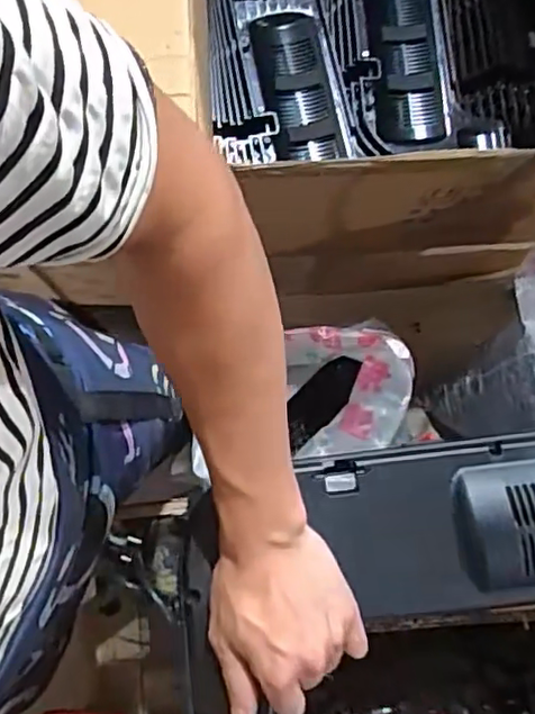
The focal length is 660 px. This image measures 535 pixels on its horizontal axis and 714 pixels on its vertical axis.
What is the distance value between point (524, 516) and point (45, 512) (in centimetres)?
34.3

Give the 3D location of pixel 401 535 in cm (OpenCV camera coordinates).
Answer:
(9.6, 12.8, 51.1)

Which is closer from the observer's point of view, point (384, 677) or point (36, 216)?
point (36, 216)

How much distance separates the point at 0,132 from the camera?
0.192 metres

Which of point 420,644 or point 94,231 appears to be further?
point 420,644

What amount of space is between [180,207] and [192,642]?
1.076 feet

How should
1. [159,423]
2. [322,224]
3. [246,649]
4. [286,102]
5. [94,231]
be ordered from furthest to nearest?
[286,102], [322,224], [159,423], [246,649], [94,231]

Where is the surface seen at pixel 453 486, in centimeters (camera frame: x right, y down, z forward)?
(13.5, 9.3, 51.5)

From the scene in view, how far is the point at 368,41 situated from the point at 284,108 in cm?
15.0

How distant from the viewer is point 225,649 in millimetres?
463

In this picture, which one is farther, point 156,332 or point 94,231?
point 156,332

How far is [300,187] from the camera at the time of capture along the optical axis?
0.626 m

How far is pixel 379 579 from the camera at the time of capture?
506mm

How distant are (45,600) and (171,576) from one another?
0.156m

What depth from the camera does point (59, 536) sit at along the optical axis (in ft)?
1.291

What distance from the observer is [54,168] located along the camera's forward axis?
219 mm

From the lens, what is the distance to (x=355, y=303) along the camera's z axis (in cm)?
94.4

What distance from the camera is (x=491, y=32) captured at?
82.9cm

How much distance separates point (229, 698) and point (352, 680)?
0.225 metres

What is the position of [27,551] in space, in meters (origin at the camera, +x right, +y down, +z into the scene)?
(-0.131, 0.105, 0.363)

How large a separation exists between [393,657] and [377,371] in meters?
0.267

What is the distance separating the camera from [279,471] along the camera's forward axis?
42.7cm

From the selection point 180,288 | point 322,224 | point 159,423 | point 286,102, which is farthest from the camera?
point 286,102
